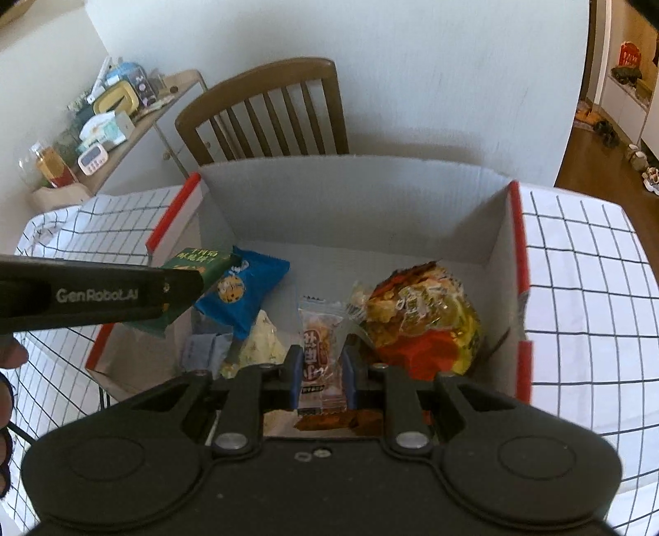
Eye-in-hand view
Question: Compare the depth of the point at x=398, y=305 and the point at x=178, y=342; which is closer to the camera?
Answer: point at x=398, y=305

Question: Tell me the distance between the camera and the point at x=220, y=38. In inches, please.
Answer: 28.1

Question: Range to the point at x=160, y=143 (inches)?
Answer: 28.4

